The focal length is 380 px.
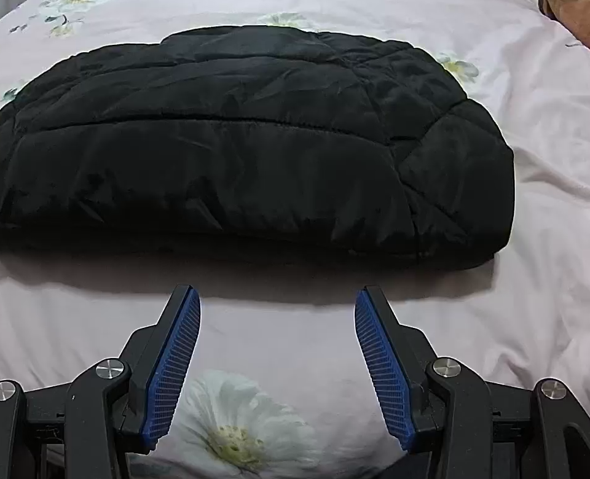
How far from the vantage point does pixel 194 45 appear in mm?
312

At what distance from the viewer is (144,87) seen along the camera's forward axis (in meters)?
0.258

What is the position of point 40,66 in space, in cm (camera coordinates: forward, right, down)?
(48.5, -43.1, -28.4)

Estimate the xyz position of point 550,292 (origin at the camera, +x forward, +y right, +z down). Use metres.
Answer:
(0.272, 0.222, 0.052)

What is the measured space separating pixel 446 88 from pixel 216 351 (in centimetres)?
29.1

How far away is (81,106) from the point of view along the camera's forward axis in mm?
255

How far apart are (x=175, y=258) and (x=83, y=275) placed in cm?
8.5

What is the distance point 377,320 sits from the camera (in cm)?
10.2

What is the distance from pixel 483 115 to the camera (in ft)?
0.943

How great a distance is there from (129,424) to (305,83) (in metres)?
0.249

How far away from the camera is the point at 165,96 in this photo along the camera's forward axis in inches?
9.68

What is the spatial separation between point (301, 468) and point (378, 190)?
0.200 meters

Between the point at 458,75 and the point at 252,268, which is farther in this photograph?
the point at 458,75

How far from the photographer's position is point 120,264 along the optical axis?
0.956 feet

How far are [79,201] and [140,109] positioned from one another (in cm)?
7.8

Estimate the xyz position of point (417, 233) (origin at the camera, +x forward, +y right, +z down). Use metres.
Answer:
(0.241, 0.081, -0.003)

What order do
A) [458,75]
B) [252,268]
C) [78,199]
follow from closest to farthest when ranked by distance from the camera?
[78,199], [252,268], [458,75]

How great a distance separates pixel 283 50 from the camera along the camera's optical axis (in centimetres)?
29.1

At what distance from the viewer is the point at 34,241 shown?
25.4cm

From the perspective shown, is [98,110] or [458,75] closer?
[98,110]

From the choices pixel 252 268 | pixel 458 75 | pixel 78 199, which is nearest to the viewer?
pixel 78 199

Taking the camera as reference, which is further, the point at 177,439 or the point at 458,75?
the point at 458,75

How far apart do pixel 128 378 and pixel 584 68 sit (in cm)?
76.2
